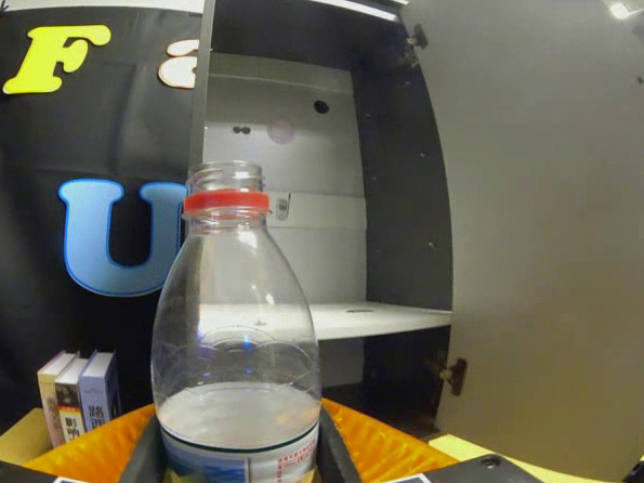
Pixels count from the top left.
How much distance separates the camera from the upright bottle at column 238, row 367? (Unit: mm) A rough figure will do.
95
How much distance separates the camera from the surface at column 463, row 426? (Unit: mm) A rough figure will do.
396
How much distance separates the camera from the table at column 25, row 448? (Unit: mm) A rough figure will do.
354
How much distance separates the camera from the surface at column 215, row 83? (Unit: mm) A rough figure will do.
647
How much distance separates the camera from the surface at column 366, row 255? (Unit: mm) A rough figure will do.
733
